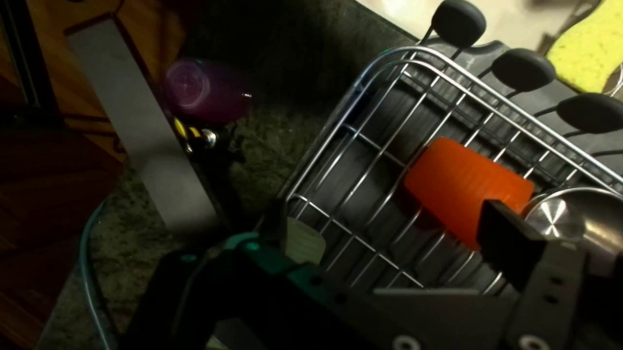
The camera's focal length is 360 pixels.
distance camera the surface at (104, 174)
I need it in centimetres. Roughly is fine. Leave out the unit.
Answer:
126
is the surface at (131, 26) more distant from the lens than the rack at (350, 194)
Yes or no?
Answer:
Yes.
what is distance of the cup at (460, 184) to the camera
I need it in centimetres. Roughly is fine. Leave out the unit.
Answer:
29
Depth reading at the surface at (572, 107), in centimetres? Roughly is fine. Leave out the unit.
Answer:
27
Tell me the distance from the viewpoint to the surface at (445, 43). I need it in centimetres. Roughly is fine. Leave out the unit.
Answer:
36
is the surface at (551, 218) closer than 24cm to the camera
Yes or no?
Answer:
No.
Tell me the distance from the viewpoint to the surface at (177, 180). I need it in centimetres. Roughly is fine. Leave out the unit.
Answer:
23
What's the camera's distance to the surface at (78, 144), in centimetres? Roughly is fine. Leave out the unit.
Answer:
130
